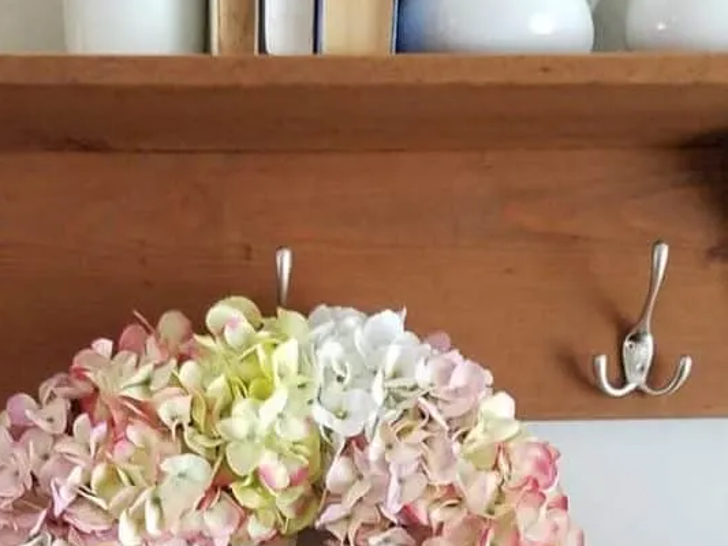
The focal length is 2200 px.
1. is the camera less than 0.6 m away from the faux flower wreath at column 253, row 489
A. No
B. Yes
A. No
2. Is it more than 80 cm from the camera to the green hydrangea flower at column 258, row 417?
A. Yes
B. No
A. Yes
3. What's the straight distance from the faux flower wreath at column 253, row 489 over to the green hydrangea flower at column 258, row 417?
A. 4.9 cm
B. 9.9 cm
A. 4.9 cm
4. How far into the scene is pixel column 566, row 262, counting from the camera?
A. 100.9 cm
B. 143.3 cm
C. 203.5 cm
B. 143.3 cm
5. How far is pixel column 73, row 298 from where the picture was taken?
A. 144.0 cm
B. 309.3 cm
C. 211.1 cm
A. 144.0 cm
